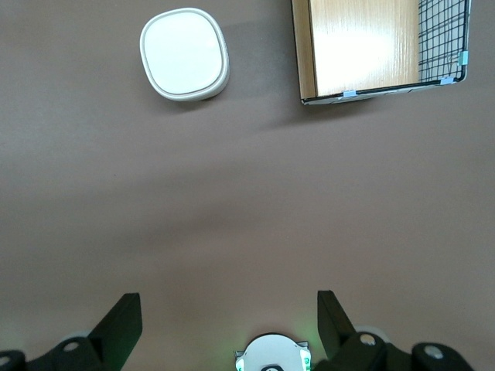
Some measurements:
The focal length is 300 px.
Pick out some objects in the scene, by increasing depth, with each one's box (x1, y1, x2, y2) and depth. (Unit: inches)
light wooden board: [309, 0, 418, 96], 16.9 in
white plastic container: [140, 8, 230, 101], 18.1 in
light wooden board: [292, 0, 316, 99], 22.1 in

